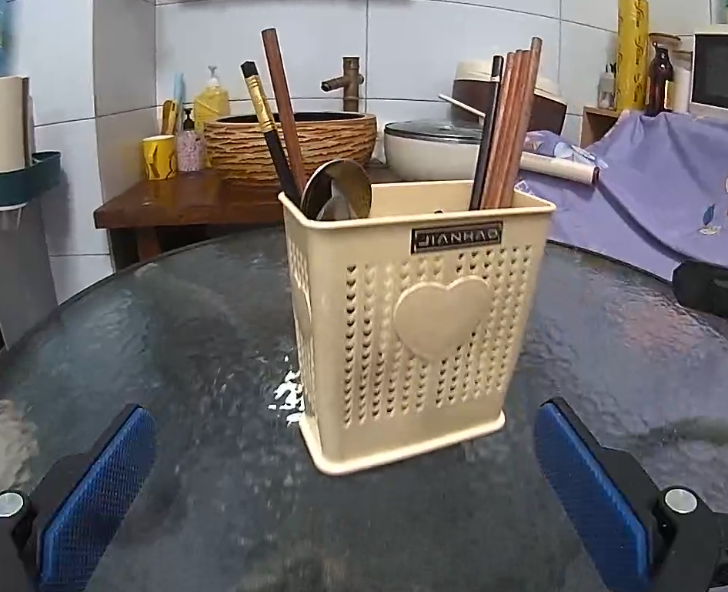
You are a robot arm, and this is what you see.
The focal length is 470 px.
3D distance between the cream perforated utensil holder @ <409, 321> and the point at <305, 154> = 69.7 centimeters
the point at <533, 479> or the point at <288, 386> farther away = the point at <288, 386>
